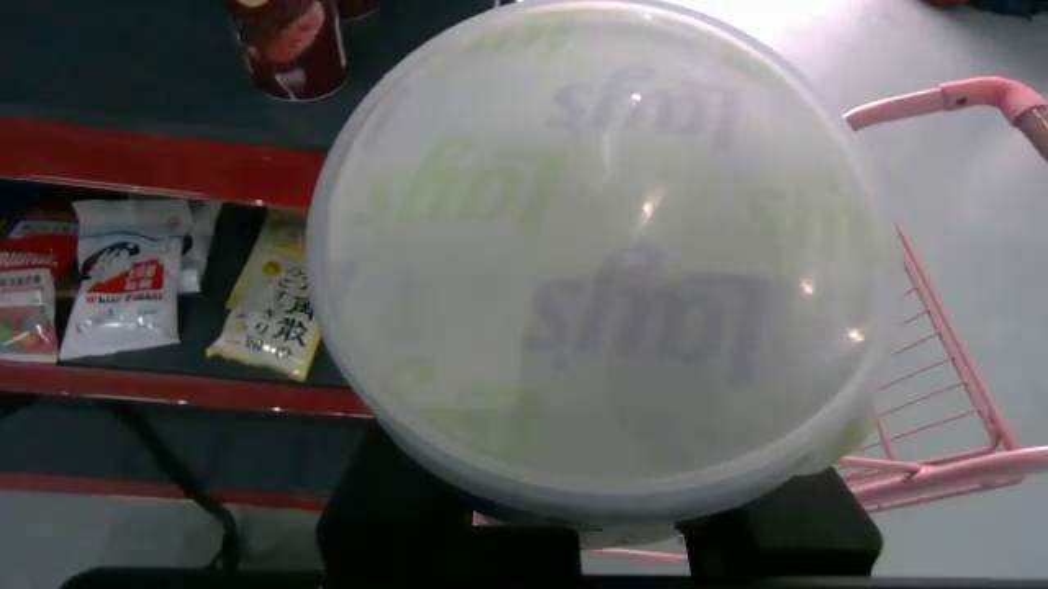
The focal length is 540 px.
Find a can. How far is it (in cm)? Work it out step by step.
Position in the image: (289, 33)
Edges: (243, 50), (343, 50)
Size in pixels = 343 - 243 = 100 px
True size ≈ 6.0 cm
Depth = focal length · true size / size in pixels = 540 · 6.0 / 100 = 32.4 cm
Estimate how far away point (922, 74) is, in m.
2.38
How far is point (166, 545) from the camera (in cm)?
104.0
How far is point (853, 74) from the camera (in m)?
2.32
